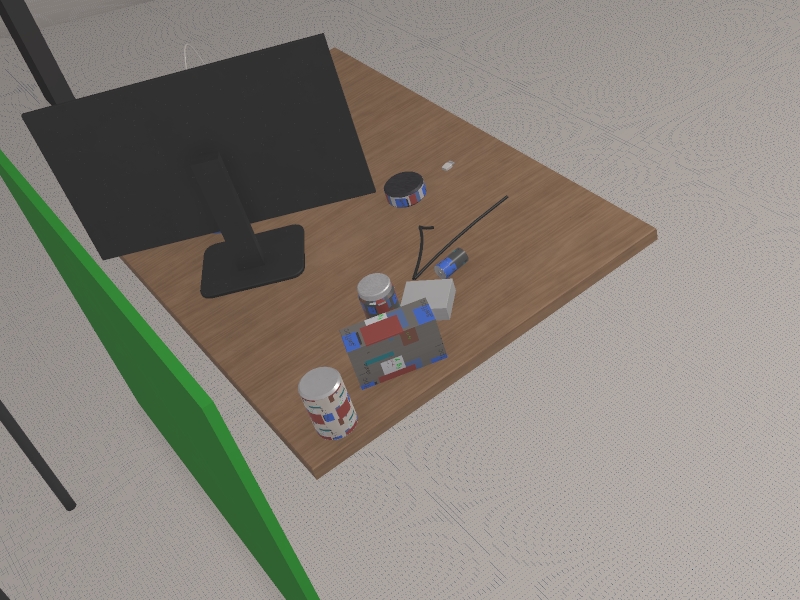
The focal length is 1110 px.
Question: When you look at this photo, can you tell me which of the two, the monitor at <210, 160> or the can at <328, 403>, is positioned farther away from the camera that took it?
Answer: The monitor

Question: Measure the monitor at <210, 160> to the can at <328, 403>, straight line. (Unit: m)
Answer: About 0.56 meters

Question: From this vantage point, how far off is the box at <435, 295>? (Unit: m)
Answer: About 2.02 meters

